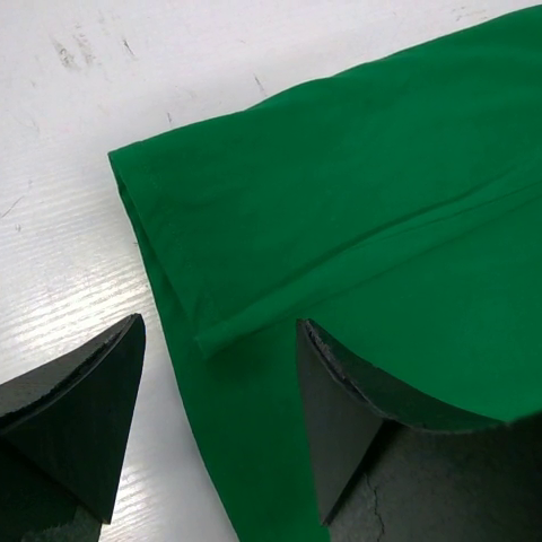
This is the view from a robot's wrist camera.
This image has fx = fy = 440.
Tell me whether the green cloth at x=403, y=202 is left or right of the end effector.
right
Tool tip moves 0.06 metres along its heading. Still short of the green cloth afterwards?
yep
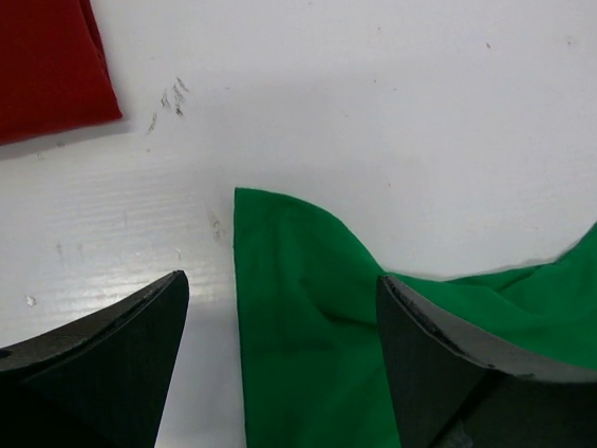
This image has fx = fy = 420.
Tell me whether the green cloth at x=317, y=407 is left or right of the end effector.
right
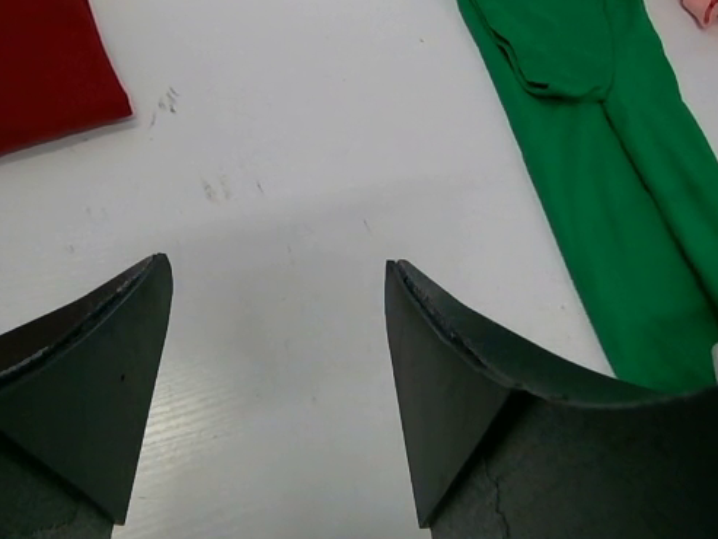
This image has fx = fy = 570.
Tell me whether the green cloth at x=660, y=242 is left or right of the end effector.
right
